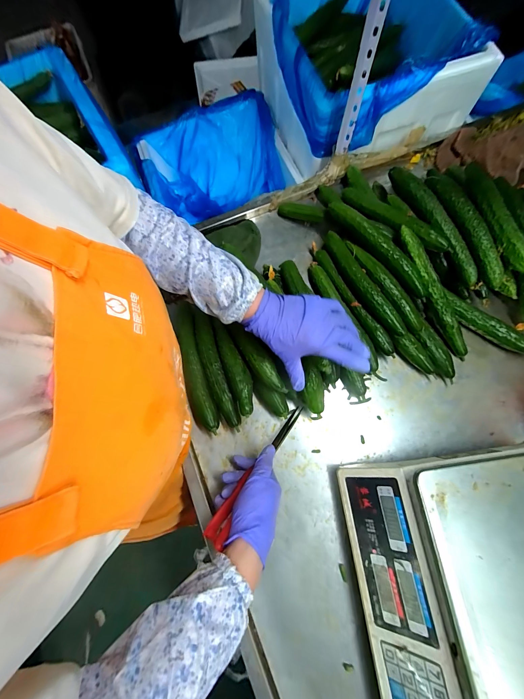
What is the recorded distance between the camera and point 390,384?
1.593ft

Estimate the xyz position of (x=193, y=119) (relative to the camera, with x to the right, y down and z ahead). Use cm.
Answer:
(-20.7, -69.2, 81.1)

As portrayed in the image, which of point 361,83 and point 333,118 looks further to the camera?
point 333,118

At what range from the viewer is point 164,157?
2.738 ft

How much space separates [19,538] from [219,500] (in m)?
0.28

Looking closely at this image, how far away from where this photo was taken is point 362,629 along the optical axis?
38.1 centimetres

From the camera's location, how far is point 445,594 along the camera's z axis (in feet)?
1.00

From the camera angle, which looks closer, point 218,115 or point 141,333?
point 141,333

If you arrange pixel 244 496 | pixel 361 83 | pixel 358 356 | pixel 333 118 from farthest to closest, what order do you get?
pixel 333 118 → pixel 361 83 → pixel 358 356 → pixel 244 496

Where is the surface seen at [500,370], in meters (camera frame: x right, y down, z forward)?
(0.434, 0.039, 0.489)

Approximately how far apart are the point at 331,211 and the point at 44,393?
527 millimetres

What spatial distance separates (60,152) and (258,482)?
1.300 ft

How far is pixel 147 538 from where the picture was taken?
47.8 cm

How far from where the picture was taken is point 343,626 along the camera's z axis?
0.39m

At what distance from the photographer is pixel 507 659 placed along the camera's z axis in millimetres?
280

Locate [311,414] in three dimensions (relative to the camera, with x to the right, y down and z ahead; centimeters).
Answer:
(8.6, 11.4, 47.0)

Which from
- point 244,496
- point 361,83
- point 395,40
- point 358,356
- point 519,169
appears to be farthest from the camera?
point 395,40

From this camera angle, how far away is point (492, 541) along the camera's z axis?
0.31 m

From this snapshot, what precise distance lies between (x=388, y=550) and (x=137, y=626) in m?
0.30

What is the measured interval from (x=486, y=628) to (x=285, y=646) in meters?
0.26

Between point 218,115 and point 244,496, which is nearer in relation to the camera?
point 244,496

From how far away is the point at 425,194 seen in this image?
1.603ft

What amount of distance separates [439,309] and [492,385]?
6.52 inches
